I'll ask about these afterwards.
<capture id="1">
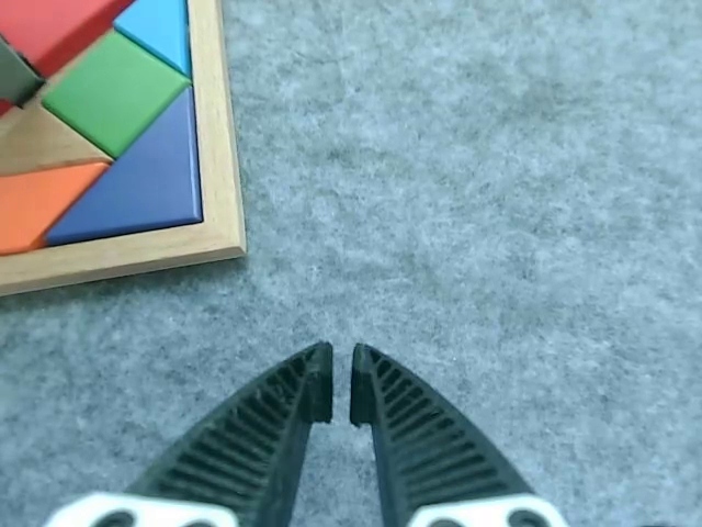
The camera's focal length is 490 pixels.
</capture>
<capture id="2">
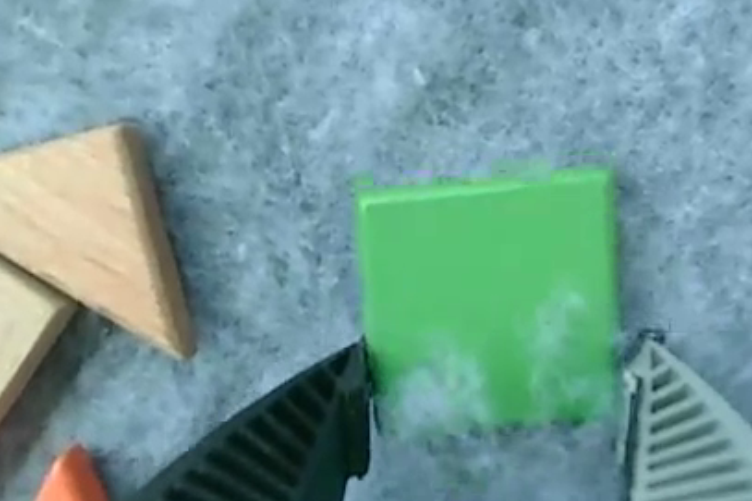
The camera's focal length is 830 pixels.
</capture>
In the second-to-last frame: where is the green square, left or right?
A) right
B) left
B)
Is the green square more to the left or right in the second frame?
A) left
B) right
B)
